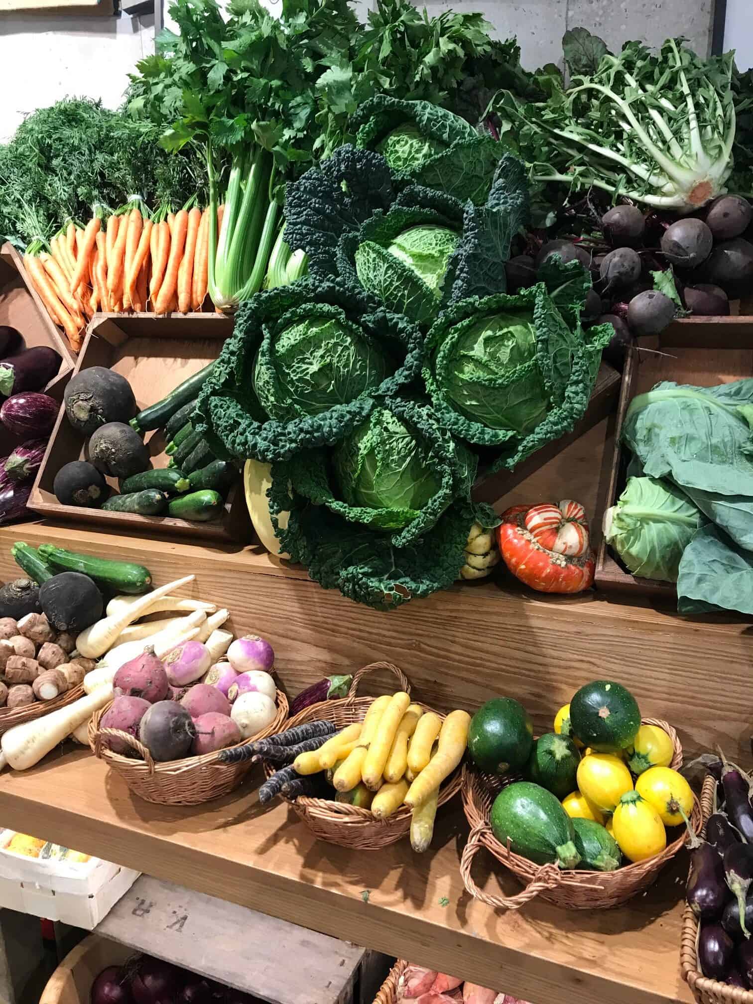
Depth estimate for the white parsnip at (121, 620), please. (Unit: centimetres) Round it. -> The white parsnip at (121, 620) sits about 128 cm away.
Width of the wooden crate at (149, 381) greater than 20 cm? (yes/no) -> Yes.
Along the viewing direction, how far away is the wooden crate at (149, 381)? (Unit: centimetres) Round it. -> Looks like 155 cm.
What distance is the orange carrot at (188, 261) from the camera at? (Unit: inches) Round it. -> Around 60 in.
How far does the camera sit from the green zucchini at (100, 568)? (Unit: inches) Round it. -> It's about 52 in away.
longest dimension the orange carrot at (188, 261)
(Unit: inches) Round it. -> close to 7 in
